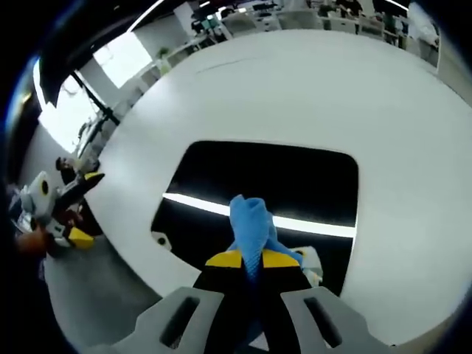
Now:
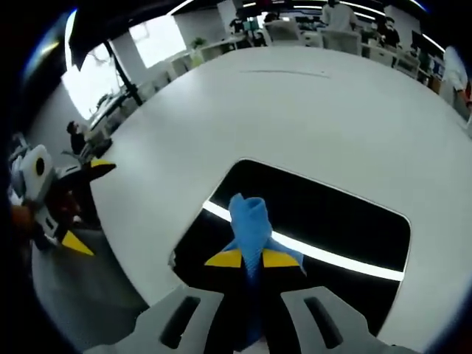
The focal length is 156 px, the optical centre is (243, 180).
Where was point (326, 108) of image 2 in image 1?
[273, 81]
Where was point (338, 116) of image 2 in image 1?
[285, 84]
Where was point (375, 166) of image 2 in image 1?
[322, 117]
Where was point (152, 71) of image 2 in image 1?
[124, 90]
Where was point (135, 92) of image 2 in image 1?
[111, 114]
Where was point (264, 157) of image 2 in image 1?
[216, 135]
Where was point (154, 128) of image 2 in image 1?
[133, 138]
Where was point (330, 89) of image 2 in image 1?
[280, 64]
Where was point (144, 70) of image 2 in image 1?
[116, 91]
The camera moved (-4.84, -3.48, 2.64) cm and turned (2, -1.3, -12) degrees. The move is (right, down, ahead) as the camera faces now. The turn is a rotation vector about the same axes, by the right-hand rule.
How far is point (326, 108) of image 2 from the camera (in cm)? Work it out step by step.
Same point in image 1: (273, 81)
Lens distortion: too large to triangulate
Estimated depth ≈ 23.2 cm
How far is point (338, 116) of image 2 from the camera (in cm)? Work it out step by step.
Same point in image 1: (285, 84)
Lens distortion: too large to triangulate
Estimated depth ≈ 21.5 cm
